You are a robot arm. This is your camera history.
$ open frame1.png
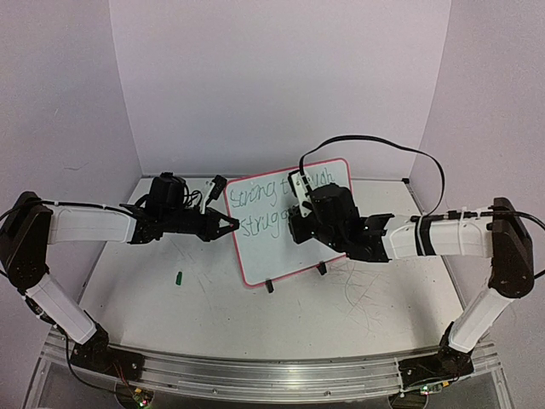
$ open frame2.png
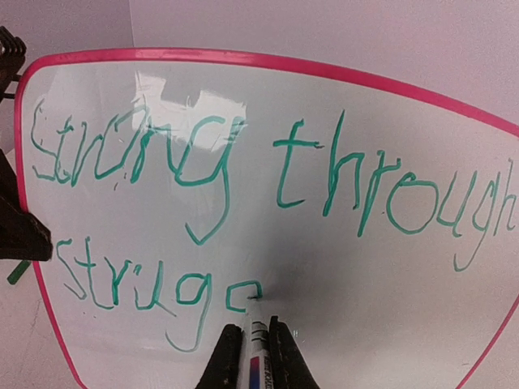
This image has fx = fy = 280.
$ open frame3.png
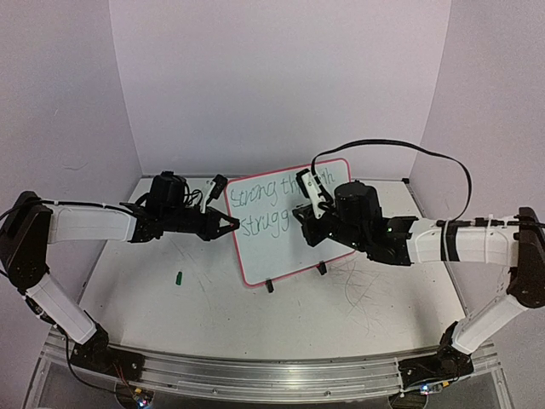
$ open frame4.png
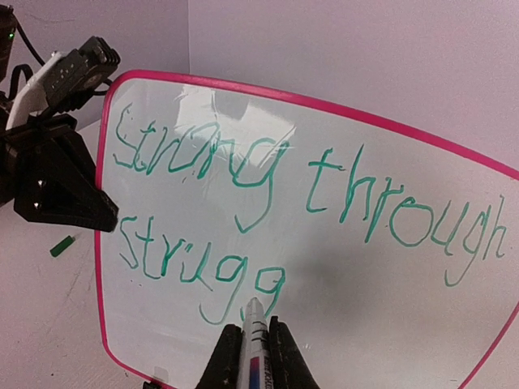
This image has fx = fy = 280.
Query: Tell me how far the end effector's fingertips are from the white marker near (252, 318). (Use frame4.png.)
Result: 0.3 inches
